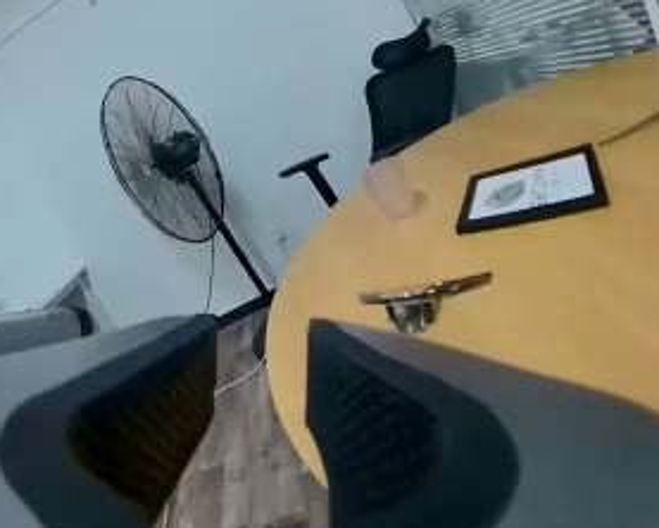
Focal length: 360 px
- range to point (32, 153) (cm): 150
- point (236, 305) camera distance (cm): 209
- point (32, 153) ↔ point (229, 476) distance (cm): 186
- farther target (point (229, 476), point (296, 91)): point (296, 91)
- point (346, 136) distance from lens (cm): 173
